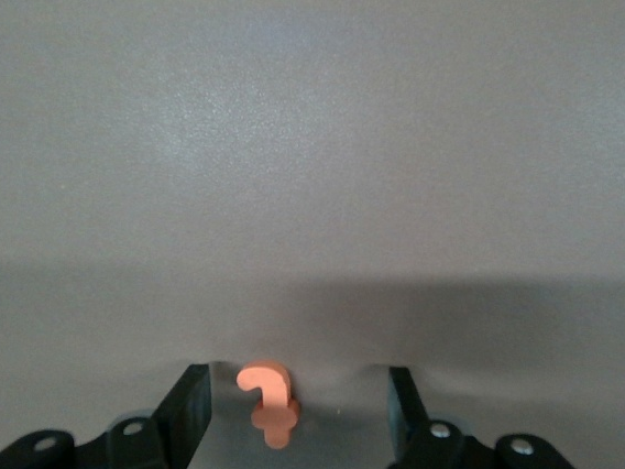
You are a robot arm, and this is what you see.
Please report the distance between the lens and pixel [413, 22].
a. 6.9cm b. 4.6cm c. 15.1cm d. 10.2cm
c.
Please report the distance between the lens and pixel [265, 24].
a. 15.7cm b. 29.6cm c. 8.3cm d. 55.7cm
a.
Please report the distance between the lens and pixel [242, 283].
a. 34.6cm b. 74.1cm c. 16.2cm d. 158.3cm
c.
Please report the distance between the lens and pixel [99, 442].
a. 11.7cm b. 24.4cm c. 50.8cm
a.
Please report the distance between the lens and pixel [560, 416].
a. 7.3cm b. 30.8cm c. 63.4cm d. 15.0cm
d.
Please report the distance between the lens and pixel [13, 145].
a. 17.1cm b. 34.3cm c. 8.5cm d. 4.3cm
a.
